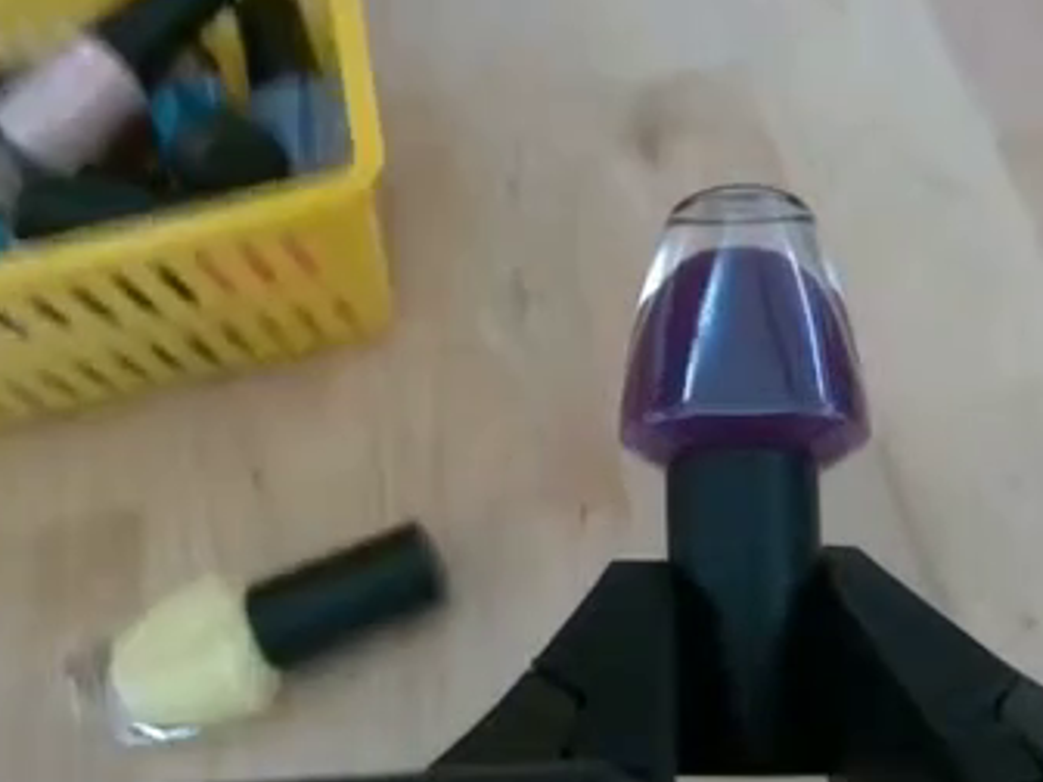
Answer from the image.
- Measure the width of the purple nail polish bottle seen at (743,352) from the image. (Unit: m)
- roughly 0.022 m
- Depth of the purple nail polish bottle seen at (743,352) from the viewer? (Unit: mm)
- roughly 100 mm
